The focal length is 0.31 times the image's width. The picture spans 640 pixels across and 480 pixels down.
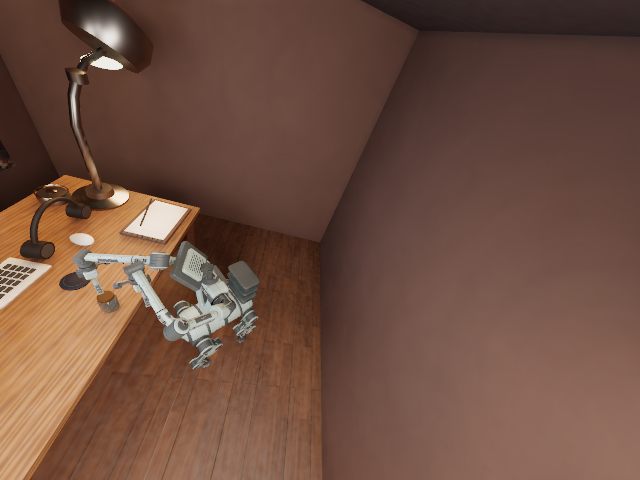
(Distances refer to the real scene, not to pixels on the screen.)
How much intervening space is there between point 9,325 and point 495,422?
7.295ft

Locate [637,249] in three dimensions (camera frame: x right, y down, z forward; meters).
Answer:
(0.734, 0.022, 0.524)

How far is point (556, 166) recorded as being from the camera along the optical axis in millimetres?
718

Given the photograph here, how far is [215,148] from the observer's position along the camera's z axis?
2.57m

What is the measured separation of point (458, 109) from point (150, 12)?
246.6cm

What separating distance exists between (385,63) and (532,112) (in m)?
1.68

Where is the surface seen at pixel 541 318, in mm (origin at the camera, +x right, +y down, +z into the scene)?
(650, 230, 665)

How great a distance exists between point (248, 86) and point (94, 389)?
2.77 m

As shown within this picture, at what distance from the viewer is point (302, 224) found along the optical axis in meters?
3.33

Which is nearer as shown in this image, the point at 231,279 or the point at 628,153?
the point at 628,153

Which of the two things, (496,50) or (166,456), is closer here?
(496,50)

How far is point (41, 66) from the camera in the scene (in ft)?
6.73

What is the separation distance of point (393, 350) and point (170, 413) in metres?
1.72

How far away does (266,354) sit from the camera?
2185 mm

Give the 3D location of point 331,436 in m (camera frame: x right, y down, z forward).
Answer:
(0.088, 1.499, 1.729)

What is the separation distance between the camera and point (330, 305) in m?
2.43

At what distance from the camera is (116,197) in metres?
1.93

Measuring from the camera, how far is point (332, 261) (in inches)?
107.39

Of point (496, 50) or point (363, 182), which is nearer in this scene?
point (496, 50)

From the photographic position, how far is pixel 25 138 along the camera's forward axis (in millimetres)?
2332

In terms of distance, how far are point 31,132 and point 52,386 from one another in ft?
9.31

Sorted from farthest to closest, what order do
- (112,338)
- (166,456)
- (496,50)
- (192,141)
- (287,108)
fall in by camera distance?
(192,141), (287,108), (166,456), (112,338), (496,50)

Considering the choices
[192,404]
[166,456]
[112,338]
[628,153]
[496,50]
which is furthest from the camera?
[192,404]
